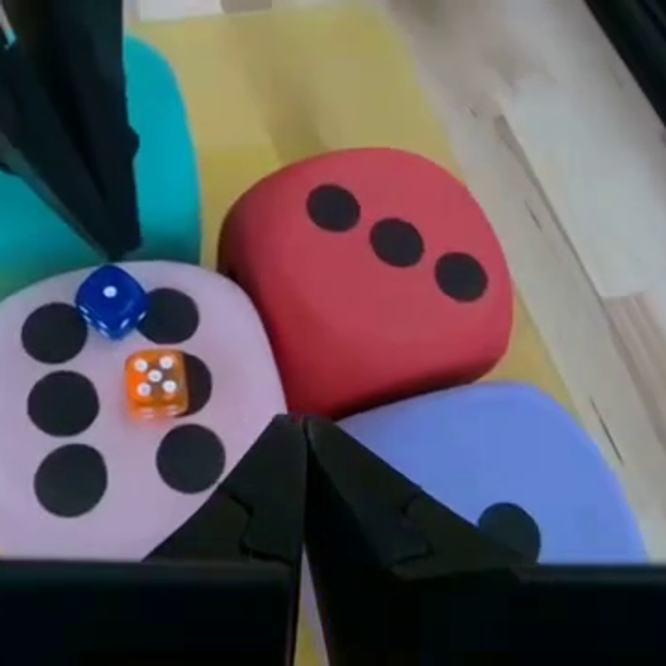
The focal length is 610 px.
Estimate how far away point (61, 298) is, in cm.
16.2
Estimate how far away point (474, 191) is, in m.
0.300
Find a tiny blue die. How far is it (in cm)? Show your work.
Position in the image: (113, 296)
Opposite edges: (87, 277), (135, 325)
Size in pixels = √((135 − 87)² + (325 − 277)²) = 68 px
True size ≈ 1.7 cm
Depth = focal length × true size ÷ size in pixels = 610 × 1.7 ÷ 68 = 15.2 cm
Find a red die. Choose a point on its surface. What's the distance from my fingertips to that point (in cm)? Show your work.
Where the fingertips would meet: at (307, 440), depth ≈ 10.9 cm
Red die: at (359, 250), depth ≈ 17.9 cm
Ahead = object depth − fingertip depth = 17.9 − 10.9 = 7.0 cm
Right of the fingertips ≈ 2.2 cm
Down from the fingertips ≈ -4.4 cm
Distance = √(ahead² + right² + down²) = √(7.0² + 2.2² + (-4.4)²) = 8.6 cm
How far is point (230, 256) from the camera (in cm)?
19.9
